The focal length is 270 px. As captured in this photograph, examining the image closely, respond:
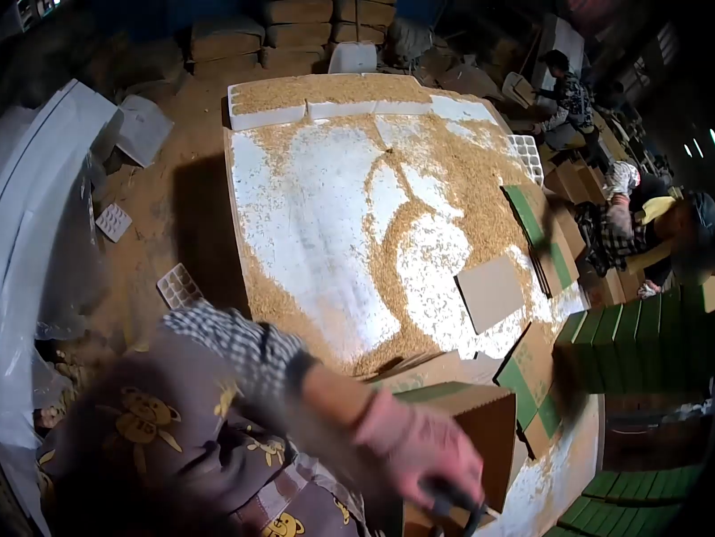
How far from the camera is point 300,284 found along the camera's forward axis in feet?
2.066

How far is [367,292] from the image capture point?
2.175 ft

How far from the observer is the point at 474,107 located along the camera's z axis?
105.2cm

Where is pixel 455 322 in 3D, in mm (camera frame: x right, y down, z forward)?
(265, 144, 697)

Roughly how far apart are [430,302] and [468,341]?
15.9cm

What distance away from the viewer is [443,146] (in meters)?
0.886

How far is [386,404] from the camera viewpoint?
222mm

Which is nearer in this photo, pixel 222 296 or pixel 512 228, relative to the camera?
pixel 512 228

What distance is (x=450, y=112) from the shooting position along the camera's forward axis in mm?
987

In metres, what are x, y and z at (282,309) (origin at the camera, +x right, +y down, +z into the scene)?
(-0.165, 0.092, 0.588)

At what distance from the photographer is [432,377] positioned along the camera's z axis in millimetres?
499

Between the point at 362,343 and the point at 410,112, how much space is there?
820mm

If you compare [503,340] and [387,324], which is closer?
[387,324]

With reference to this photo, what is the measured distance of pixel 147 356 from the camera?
0.151 meters

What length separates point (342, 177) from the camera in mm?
749

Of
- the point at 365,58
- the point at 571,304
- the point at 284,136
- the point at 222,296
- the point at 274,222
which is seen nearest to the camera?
the point at 274,222

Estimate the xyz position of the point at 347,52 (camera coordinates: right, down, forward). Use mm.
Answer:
(-33, -1483, 1461)

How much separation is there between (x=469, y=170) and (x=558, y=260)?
0.499m

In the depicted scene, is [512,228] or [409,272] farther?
[512,228]

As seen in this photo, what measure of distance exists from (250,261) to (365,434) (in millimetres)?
508

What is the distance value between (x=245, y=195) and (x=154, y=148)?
130.5 cm

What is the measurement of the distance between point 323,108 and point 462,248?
611mm

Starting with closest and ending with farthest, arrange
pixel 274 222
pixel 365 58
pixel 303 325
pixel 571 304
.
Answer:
pixel 303 325 < pixel 274 222 < pixel 571 304 < pixel 365 58
